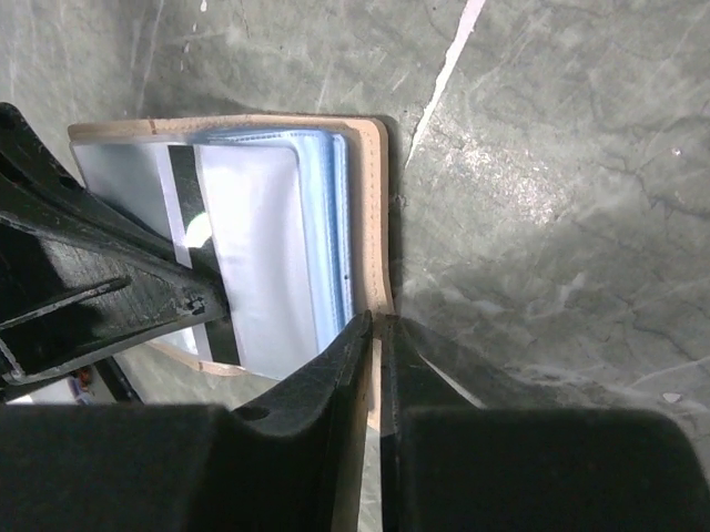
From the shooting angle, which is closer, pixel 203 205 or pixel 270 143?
pixel 270 143

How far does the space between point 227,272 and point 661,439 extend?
16.2 cm

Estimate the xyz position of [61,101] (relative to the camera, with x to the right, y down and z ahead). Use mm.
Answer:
(-177, -100, 304)

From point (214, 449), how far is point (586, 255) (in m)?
0.092

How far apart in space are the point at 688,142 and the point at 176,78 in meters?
0.185

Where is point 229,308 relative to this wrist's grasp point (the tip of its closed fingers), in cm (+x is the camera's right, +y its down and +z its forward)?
(-5.4, -0.2, 3.7)

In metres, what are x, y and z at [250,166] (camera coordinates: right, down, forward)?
(-0.032, -0.031, 0.153)

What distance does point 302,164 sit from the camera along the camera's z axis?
14.2 cm

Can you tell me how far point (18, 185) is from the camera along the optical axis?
17.8cm

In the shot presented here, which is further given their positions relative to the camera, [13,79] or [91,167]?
[13,79]

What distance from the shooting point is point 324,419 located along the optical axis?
71 mm

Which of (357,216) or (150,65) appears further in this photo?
(150,65)

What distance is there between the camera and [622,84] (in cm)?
8.6

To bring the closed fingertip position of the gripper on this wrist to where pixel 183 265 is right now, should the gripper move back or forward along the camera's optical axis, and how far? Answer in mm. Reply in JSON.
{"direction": "forward", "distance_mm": 40}

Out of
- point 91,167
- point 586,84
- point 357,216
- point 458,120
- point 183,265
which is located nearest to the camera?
point 586,84

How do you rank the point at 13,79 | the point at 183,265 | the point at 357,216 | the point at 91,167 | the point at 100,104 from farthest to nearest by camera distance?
1. the point at 13,79
2. the point at 100,104
3. the point at 91,167
4. the point at 183,265
5. the point at 357,216

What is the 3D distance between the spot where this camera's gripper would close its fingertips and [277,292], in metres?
0.038

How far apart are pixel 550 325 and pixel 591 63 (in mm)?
59

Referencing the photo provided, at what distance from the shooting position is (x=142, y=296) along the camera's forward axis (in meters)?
0.183

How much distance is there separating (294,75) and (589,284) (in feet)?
0.345

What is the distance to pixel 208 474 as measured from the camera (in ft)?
0.108

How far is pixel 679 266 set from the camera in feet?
0.291

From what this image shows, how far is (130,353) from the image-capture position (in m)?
0.375

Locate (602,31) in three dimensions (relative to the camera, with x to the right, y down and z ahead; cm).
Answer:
(4.6, -4.4, 8.6)

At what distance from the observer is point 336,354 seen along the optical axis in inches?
4.24

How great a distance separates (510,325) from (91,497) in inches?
4.20

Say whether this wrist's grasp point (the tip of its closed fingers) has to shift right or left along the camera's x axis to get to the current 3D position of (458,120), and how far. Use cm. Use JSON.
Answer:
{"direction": "right", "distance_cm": 1.9}
